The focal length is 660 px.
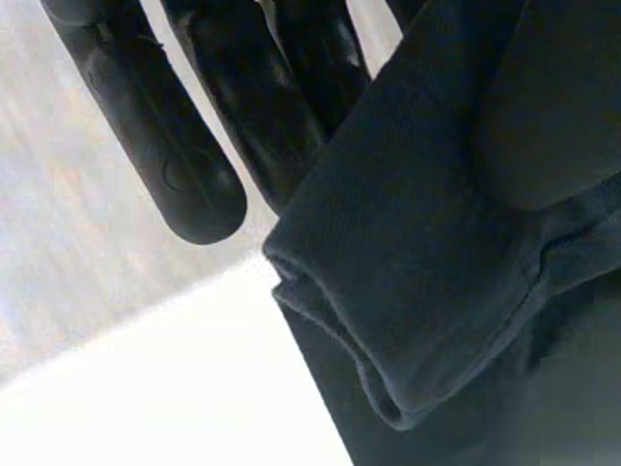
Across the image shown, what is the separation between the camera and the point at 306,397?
16.84 inches

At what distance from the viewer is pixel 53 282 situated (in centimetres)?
62.4

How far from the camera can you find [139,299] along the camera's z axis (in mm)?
643

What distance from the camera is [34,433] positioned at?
1.798ft

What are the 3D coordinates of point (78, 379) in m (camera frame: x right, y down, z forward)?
(-0.201, 0.127, 0.601)

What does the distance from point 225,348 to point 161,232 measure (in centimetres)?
15.5

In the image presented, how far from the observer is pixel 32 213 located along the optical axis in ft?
1.989

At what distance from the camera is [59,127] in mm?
594

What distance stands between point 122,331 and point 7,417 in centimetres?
11.6

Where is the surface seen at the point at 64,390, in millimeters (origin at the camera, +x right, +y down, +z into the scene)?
(-209, 136, 592)

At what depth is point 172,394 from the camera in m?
0.502

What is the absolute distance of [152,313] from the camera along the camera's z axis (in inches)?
25.50

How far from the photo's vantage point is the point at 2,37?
1.865 feet

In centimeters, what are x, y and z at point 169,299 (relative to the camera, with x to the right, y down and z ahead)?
(-13.3, 6.4, 65.0)

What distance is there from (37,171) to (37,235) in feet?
0.188

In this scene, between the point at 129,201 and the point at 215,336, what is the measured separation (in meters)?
0.157
